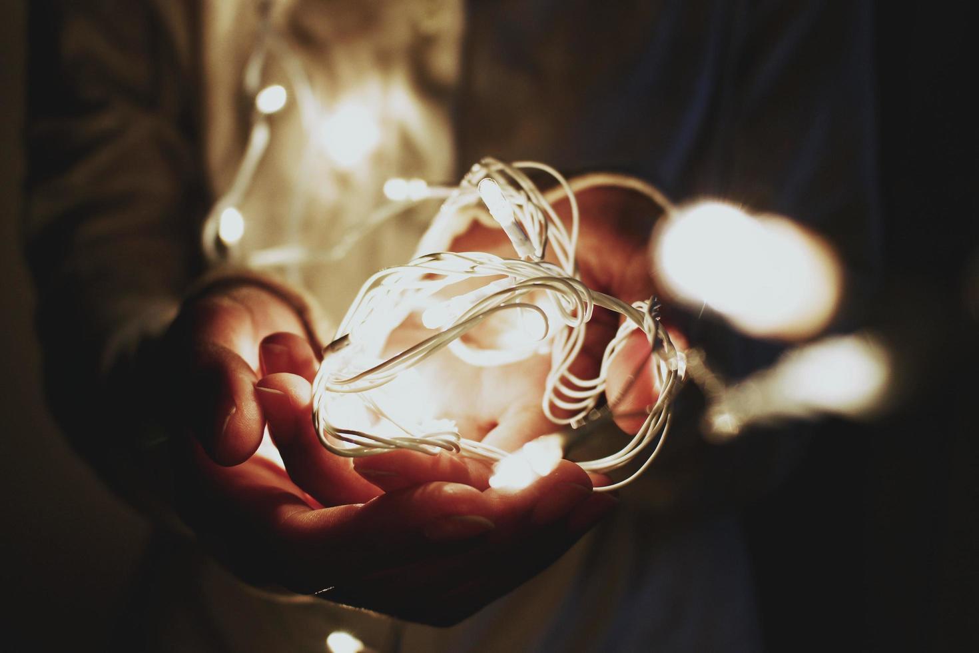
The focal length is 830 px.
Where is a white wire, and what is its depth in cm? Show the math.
Location: (512, 296)
Edges: (324, 356), (653, 308)
Size in the image = √((653 − 324)² + (356 − 308)²) = 332 px
Real size ≈ 11.0 cm
Distance from the camera = focal length × real size / size in the image = 830 × 11.0 / 332 = 27.5 cm
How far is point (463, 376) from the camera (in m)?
0.327
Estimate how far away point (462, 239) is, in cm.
33.5
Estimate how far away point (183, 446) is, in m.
0.288
